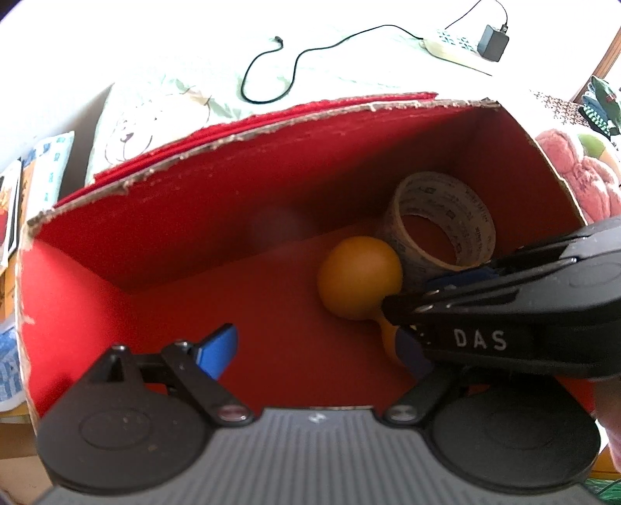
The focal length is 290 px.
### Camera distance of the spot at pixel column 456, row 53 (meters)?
~0.38 m.

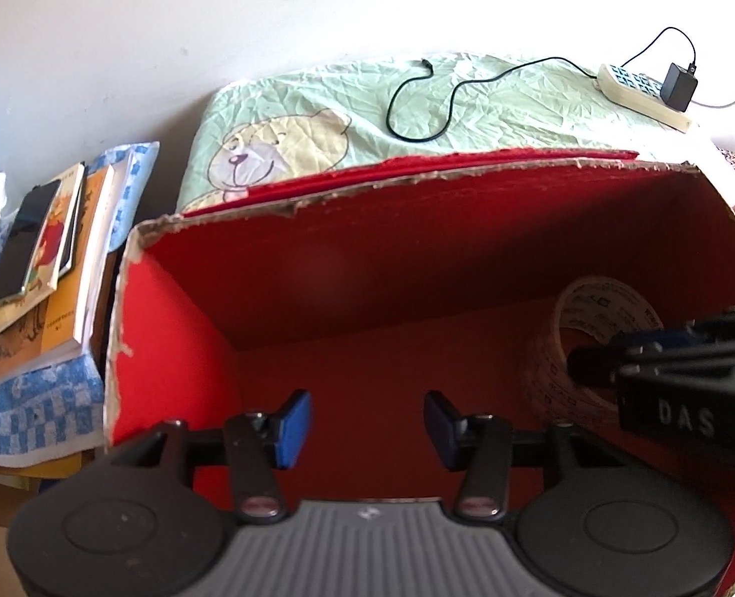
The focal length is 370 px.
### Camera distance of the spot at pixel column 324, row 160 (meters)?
~0.31 m.

